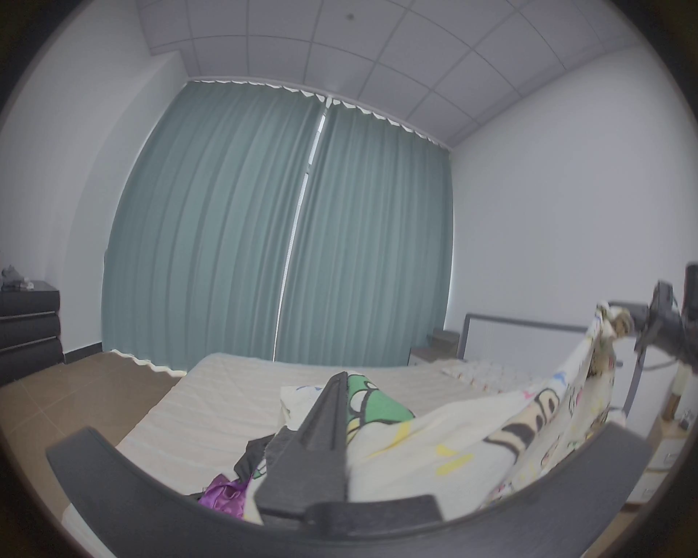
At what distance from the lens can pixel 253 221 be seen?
1310 mm

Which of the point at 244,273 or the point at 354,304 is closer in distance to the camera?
the point at 244,273

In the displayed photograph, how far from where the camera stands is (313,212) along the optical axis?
4.769 feet

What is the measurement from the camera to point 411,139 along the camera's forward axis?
1.825 metres

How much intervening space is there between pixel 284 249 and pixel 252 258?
0.807 ft

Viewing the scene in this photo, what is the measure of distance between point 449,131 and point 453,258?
5.079 ft

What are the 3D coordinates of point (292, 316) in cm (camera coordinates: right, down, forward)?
(-41.7, 28.8, 137.9)

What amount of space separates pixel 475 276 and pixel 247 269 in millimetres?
1959

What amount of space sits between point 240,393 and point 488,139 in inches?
113.48

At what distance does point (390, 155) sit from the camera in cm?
171.5

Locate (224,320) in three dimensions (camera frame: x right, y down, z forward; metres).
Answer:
(-0.915, 0.309, 1.225)

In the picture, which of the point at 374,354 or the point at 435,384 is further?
the point at 374,354

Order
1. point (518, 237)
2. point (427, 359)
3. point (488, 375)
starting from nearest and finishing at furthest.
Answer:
point (488, 375) → point (518, 237) → point (427, 359)

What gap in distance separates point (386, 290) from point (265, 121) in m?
1.930

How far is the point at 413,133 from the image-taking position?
1.844 meters

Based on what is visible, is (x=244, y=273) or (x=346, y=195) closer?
(x=244, y=273)

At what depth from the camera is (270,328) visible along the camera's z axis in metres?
1.316

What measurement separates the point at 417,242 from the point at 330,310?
1.053 meters

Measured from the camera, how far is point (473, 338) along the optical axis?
1.432 metres

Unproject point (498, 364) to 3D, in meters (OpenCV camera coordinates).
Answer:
(1.147, 0.652, 1.108)

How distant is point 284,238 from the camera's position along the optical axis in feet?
4.492

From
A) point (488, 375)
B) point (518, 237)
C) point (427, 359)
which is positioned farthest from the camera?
point (427, 359)

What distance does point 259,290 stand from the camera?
1306 millimetres
